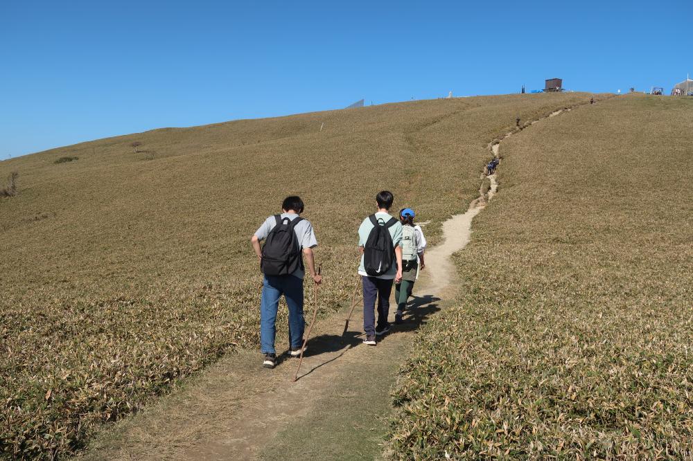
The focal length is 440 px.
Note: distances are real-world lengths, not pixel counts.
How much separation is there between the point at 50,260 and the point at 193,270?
37.6 feet

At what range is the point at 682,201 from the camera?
2848cm

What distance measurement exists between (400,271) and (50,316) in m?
9.24

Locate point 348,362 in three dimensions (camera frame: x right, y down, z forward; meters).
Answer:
(0.05, 2.56, 8.52)

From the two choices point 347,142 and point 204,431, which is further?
point 347,142

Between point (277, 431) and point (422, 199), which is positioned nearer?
point (277, 431)

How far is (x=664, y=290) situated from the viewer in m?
12.8

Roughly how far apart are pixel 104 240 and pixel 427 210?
22.9 metres

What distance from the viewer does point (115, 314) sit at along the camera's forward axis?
11.5 metres

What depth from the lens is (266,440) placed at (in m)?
5.81

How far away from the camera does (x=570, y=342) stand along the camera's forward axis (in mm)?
7746

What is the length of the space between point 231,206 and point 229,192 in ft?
15.9

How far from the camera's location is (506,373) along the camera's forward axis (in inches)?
260

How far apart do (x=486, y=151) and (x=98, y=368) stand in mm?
48655

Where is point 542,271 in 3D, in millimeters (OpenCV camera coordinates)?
(7009, 1471, 15664)

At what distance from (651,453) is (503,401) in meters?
1.67

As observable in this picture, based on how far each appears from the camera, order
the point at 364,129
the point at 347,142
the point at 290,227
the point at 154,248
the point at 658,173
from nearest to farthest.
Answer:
the point at 290,227 < the point at 154,248 < the point at 658,173 < the point at 347,142 < the point at 364,129

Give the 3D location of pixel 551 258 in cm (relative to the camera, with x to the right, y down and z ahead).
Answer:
(831, 114, 1783)

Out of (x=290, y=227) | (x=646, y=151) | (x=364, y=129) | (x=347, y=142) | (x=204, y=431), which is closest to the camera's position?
(x=204, y=431)

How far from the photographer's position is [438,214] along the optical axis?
3028 centimetres

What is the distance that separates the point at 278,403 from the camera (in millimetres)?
6832

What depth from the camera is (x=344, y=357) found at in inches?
346

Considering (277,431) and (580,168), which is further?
(580,168)
